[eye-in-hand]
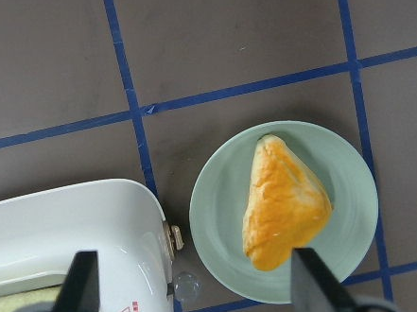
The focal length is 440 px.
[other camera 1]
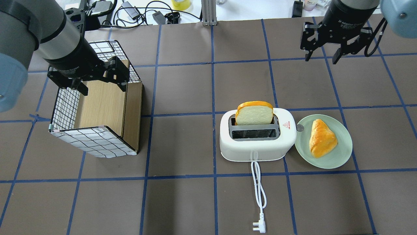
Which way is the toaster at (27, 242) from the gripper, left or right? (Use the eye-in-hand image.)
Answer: left
